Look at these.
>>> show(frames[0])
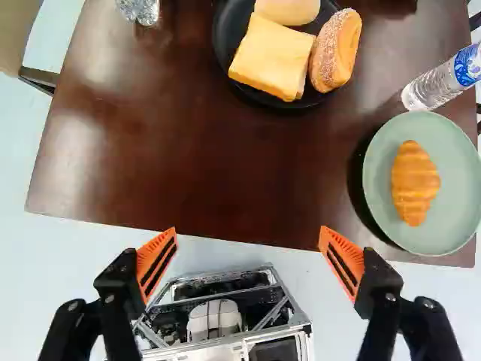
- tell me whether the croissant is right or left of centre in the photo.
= right
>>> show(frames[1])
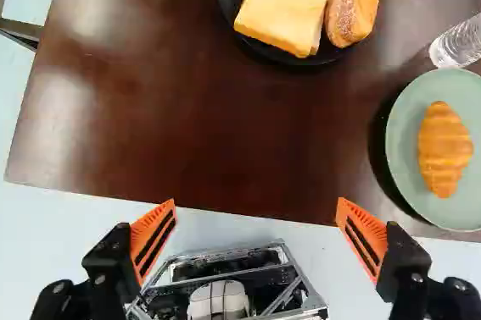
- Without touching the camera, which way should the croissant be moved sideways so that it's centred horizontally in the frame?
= left
